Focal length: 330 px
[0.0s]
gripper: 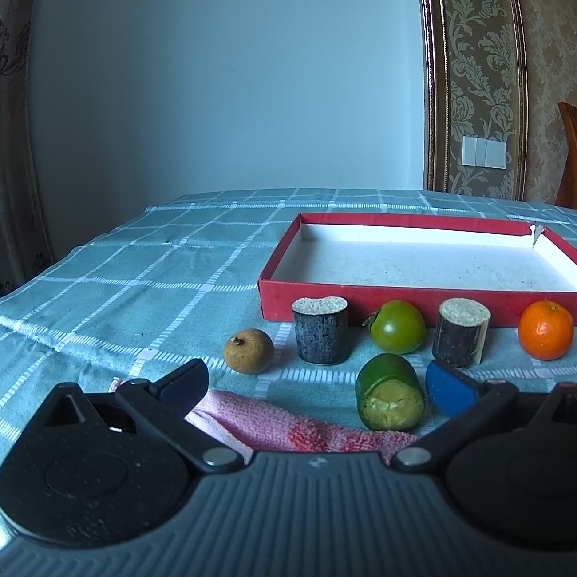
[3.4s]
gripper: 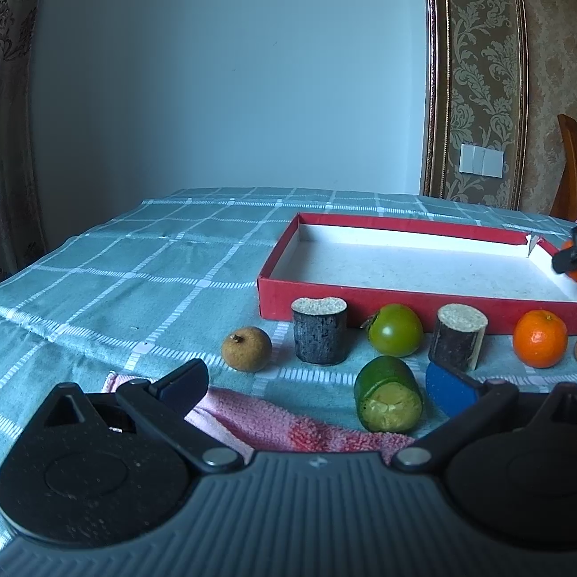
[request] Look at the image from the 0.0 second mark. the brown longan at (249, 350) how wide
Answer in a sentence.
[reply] The real width of the brown longan at (249, 350) is roughly 0.030m.
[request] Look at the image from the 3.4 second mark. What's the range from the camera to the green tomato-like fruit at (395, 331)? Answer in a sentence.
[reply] Seen from the camera, the green tomato-like fruit at (395, 331) lies at a depth of 0.199m.
